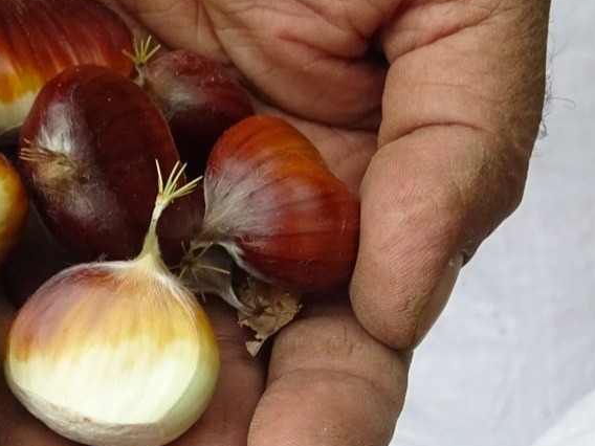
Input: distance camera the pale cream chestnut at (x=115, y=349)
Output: 25.1 centimetres
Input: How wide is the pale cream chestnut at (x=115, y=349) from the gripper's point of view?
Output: 2.6 centimetres
